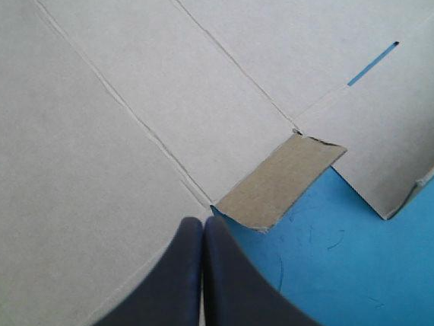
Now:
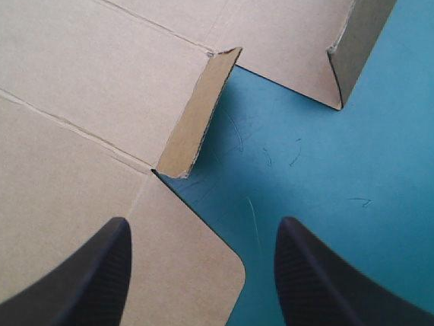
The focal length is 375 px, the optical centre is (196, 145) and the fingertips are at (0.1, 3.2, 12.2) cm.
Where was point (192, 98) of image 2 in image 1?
[270, 161]
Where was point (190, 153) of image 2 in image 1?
[272, 214]
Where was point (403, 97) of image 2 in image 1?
out of view
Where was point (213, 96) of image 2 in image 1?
[308, 176]
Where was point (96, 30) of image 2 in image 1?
[209, 73]
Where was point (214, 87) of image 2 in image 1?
[308, 168]
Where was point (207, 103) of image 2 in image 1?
[298, 179]
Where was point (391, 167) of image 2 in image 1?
[410, 284]
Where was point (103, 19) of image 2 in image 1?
[218, 66]
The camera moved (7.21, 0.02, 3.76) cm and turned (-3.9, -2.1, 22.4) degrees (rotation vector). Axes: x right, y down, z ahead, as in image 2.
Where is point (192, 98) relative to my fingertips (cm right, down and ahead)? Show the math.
Same point in image 1: (270, 161)
Lens distortion: small
With the camera's turn undone = (270, 161) rotated by (3.9, 2.1, -22.4) degrees = (280, 104)
Shift in x = 280 - 192 = 88 px
Pixels from centre = 280 - 196 = 84 px
Depth = (focal length * move right - pixels from centre * move ahead) / shift = (375 * 7.21 - 84 * 3.76) / 88 = (2703.75 - 315.84) / 88 = 2387.91 / 88 = 27.1 cm
Right of the camera = (x - centre x) * depth / focal length = (192 - 196) * 27.1 / 375 = -0.3 cm
Down from the camera = (y - centre y) * depth / focal length = (98 - 145) * 27.1 / 375 = -3.4 cm
Offset = (right, down, depth) - fingertips = (-0.3, -3.4, 27.1) - (0.1, 3.2, 12.2) = (-0.4, -6.6, 14.9) cm
Between the fingers? no
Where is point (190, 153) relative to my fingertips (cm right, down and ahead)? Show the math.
Same point in image 1: (272, 214)
Lens distortion: small
With the camera's turn undone = (272, 214) rotated by (3.9, 2.1, -22.4) degrees = (301, 152)
Shift in x = 301 - 190 = 111 px
Pixels from centre = 301 - 196 = 105 px
Depth = (focal length * move right - pixels from centre * move ahead) / shift = (375 * 7.21 - 105 * 3.76) / 111 = (2703.75 - 394.8) / 111 = 2308.95 / 111 = 20.8 cm
Right of the camera = (x - centre x) * depth / focal length = (190 - 196) * 20.8 / 375 = -0.3 cm
Down from the camera = (y - centre y) * depth / focal length = (153 - 145) * 20.8 / 375 = 0.4 cm
Offset = (right, down, depth) - fingertips = (-0.3, 0.4, 20.8) - (0.1, 3.2, 12.2) = (-0.4, -2.8, 8.6) cm
Between the fingers? no
